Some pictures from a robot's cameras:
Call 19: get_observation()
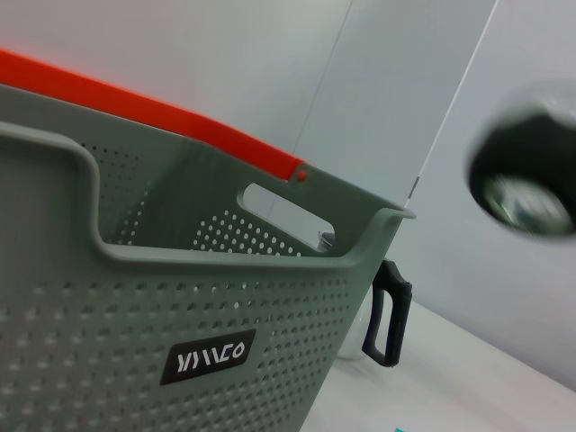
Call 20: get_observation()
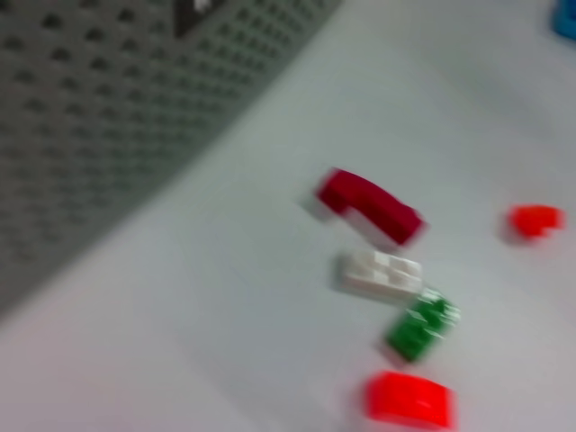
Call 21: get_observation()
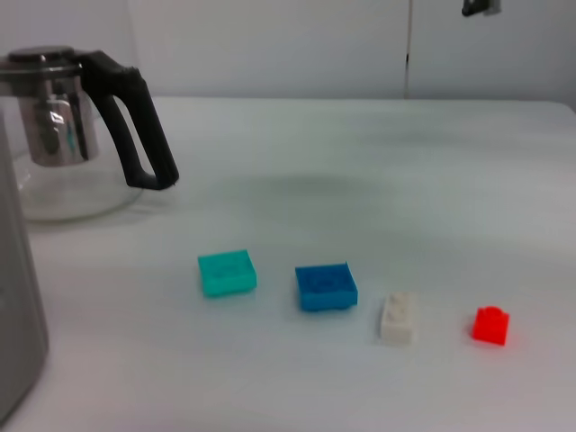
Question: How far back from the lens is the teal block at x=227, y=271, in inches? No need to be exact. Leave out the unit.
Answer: 13

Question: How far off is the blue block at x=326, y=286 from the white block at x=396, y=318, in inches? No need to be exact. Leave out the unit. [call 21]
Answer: 2

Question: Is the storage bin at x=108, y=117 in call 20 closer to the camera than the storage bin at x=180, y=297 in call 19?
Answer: Yes.

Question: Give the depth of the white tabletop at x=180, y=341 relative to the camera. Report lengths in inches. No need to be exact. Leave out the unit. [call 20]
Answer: 9

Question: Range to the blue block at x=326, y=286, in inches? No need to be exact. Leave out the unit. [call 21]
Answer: 12

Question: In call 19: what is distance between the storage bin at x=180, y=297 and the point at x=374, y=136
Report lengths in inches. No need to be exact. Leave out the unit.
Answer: 25

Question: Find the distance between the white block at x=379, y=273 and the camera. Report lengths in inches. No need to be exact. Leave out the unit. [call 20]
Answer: 9

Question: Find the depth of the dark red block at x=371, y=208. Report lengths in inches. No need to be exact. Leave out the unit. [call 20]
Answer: 10

